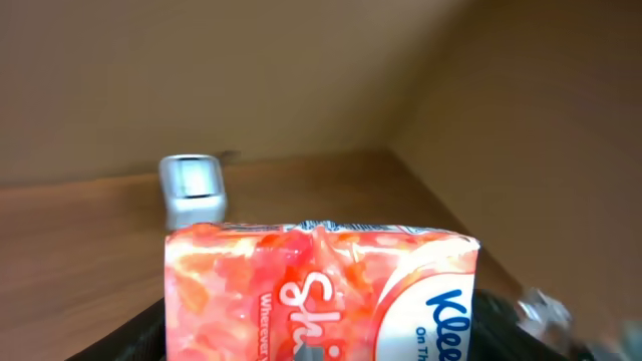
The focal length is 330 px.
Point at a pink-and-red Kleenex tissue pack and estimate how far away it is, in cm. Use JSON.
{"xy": [320, 291], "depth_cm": 7.3}
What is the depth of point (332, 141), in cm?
98.0
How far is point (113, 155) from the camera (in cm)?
59.5
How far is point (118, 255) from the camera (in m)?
0.522
